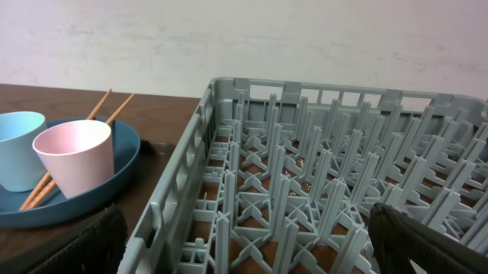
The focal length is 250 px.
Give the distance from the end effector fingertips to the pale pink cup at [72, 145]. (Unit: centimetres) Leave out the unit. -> 29.6
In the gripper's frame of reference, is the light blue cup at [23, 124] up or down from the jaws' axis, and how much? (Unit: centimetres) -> 4.6 down
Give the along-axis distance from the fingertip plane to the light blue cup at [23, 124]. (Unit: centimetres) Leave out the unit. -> 21.7
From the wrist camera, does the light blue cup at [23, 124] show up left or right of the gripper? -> left
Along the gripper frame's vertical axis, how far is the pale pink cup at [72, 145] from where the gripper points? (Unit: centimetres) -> 6.6 down
